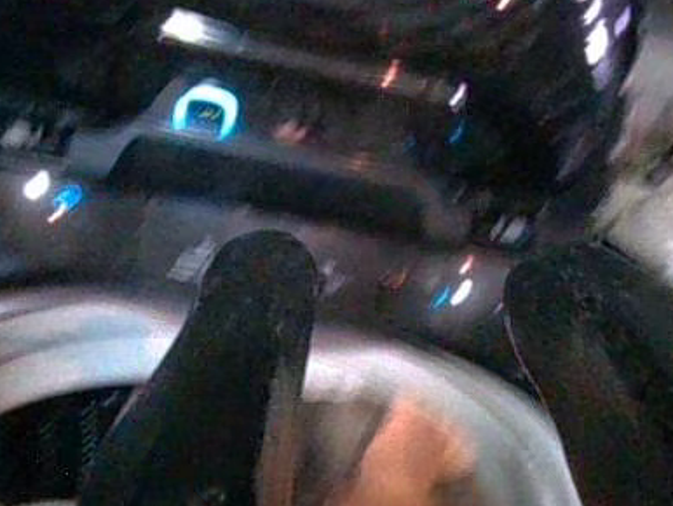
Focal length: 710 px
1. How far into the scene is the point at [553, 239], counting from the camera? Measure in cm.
~53.6 cm.
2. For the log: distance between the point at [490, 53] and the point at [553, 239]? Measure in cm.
~15.2 cm.
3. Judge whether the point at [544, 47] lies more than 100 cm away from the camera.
No.
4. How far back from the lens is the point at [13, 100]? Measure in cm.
~48.9 cm.
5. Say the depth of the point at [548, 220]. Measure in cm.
~53.1 cm.
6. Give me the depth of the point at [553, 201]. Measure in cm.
~52.6 cm.
